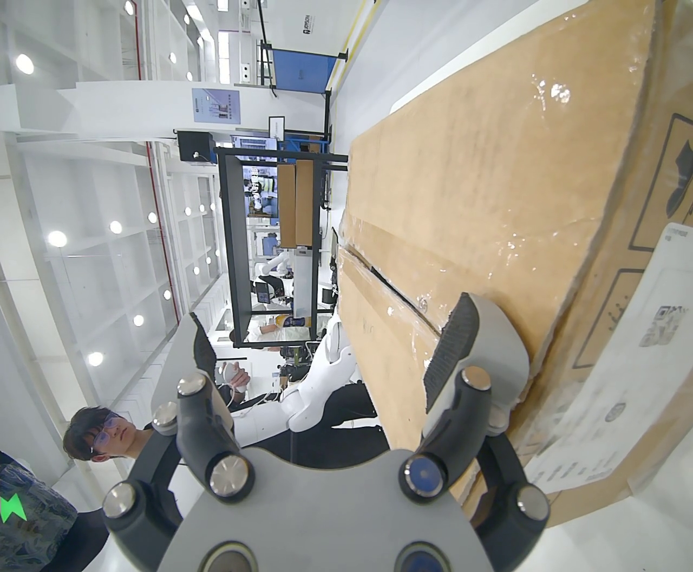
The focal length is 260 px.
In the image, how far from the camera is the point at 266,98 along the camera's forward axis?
320.5cm

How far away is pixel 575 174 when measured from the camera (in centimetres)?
7.1

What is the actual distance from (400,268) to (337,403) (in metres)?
0.88

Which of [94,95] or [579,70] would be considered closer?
[579,70]

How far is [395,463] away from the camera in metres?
0.06

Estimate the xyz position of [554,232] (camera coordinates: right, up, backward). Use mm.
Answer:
(64, 17, -77)

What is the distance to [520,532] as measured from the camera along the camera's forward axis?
0.06 m

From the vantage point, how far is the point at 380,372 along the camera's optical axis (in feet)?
0.75

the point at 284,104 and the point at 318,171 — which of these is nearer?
the point at 318,171

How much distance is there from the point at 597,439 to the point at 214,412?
15.5cm

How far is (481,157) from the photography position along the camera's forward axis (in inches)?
4.08

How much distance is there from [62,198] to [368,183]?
5.08 m

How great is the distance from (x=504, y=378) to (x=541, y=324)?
0.070ft

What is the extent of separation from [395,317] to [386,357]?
4.0cm

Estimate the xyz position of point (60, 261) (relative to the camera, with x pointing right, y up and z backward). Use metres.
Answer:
(-3.829, 0.382, -3.349)

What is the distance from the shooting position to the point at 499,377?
0.08 m

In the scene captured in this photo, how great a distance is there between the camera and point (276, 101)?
3233 millimetres

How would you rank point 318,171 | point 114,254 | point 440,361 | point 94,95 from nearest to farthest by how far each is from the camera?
1. point 440,361
2. point 318,171
3. point 94,95
4. point 114,254

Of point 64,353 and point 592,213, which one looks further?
point 64,353

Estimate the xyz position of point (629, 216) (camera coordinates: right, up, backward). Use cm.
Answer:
(7.4, 1.9, -6.3)

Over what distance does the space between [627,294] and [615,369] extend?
3.3cm

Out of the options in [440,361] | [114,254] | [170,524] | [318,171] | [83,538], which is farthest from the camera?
[114,254]

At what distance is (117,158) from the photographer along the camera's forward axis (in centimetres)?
397.5
